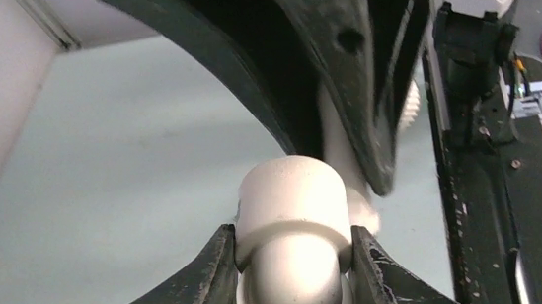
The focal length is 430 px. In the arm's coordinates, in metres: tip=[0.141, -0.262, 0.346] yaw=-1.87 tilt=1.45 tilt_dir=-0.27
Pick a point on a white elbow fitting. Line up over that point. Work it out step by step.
White elbow fitting: at (293, 224)
Going straight down, the gripper lands at: (300, 234)
Gap right in the picture ≈ 0.005 m
Gap up in the picture ≈ -0.010 m (measured parallel to the ground, though from here the point appears above the landing spot)
Picture right, in the arm's axes = (cos(yaw), sin(yaw)) = (cos(-1.87), sin(-1.87)) = (-0.295, -0.956)
Picture up, in the arm's axes = (-sin(yaw), cos(yaw)) = (0.956, -0.295)
Move = gap right · picture right + gap up · picture up = 0.005 · (-0.295, -0.956) + (-0.010) · (0.956, -0.295) = (-0.011, -0.002) m
Target = tip + move = (0.141, -0.262) + (-0.011, -0.002) = (0.130, -0.264) m
Length of the move = √((-0.011)² + (-0.002)²) = 0.011 m
Already lined up (within 0.02 m)? 0.011 < 0.02, so yes
